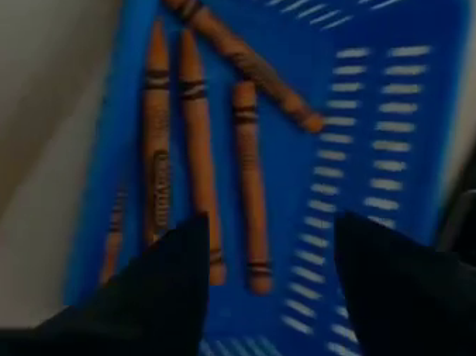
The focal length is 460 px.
jaw alignment to the orange-brown crayon @ (x=242, y=94) - left 8 millimeters / up 17 millimeters
the blue basket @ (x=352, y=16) side-to-side offset relative to the gripper - right 33 millimeters
the blue basket depth - 169 millimeters
axial distance tip to the orange-brown crayon @ (x=242, y=94) - 68 millimeters
Cam-frame fingertip up/down to face the blue basket - up
